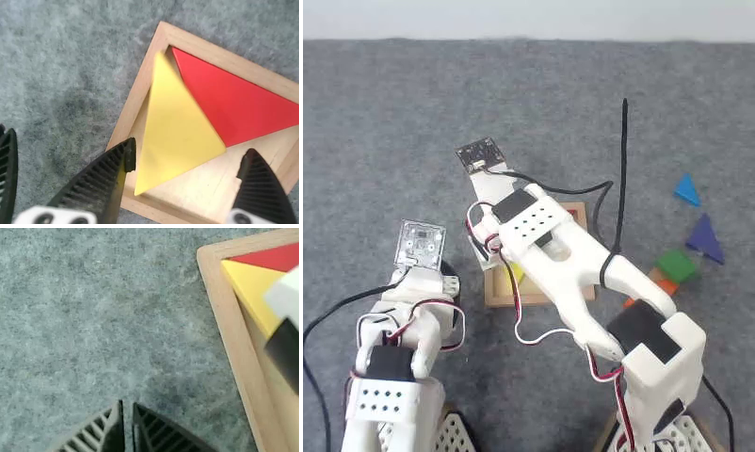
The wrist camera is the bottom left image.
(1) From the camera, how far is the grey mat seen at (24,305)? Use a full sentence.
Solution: From the viewpoint of this photo, the grey mat seen at (24,305) is 19.7 centimeters away.
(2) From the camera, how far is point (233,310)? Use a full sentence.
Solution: From the viewpoint of this photo, point (233,310) is 18.5 centimeters away.
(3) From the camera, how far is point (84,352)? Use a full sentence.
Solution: From the viewpoint of this photo, point (84,352) is 18.9 centimeters away.
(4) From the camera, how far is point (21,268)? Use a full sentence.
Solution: From the viewpoint of this photo, point (21,268) is 20.3 centimeters away.
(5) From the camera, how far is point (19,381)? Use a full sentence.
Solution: From the viewpoint of this photo, point (19,381) is 18.5 centimeters away.
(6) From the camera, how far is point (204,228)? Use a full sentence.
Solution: From the viewpoint of this photo, point (204,228) is 20.7 centimeters away.
